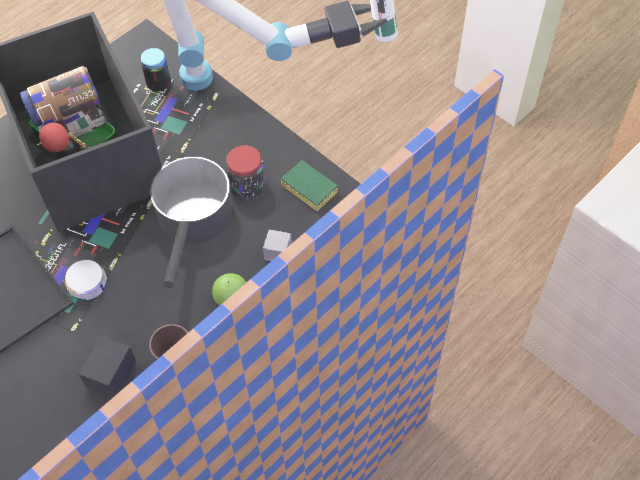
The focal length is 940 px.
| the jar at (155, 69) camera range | 223 cm |
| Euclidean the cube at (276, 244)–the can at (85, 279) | 41 cm |
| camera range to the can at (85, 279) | 197 cm |
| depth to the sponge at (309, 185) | 211 cm |
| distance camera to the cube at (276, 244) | 200 cm |
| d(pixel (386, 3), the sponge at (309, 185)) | 45 cm |
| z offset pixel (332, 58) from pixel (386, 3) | 148 cm |
